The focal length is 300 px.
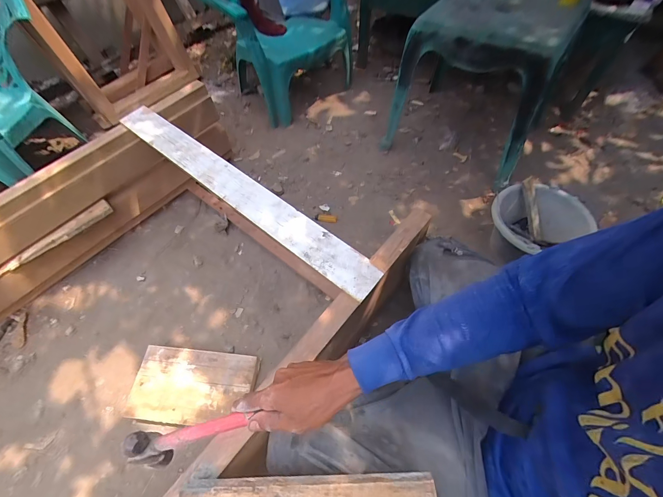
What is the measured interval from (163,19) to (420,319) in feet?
4.818

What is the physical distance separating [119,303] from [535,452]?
101.8 cm

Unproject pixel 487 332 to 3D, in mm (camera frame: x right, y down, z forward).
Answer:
(182, 99, 355)

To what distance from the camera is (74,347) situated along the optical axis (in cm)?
82.9

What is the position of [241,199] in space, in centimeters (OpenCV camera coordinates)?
(-21.3, -11.6, 71.5)

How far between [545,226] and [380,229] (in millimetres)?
477

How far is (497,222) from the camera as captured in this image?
0.799 m

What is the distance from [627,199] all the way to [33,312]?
1815 millimetres

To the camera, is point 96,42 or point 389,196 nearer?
point 389,196

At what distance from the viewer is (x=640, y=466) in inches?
8.18

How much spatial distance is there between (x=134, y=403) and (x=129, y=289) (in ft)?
1.108

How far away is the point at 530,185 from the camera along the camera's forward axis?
2.710 ft

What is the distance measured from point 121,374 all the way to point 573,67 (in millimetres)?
1635

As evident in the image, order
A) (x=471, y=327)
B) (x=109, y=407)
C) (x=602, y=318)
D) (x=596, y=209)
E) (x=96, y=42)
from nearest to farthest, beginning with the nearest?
(x=602, y=318) → (x=471, y=327) → (x=109, y=407) → (x=596, y=209) → (x=96, y=42)

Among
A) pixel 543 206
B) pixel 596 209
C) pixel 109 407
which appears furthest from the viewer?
pixel 596 209

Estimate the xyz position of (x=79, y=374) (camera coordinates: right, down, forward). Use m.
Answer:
(-0.641, 0.320, 0.772)

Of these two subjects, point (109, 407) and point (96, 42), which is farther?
point (96, 42)

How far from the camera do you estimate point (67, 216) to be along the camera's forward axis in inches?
33.40

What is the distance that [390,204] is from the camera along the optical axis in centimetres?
106.3

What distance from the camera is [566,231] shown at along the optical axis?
2.865 feet

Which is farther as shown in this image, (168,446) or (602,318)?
(168,446)

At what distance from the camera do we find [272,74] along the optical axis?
3.470 feet

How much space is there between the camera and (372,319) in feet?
2.735
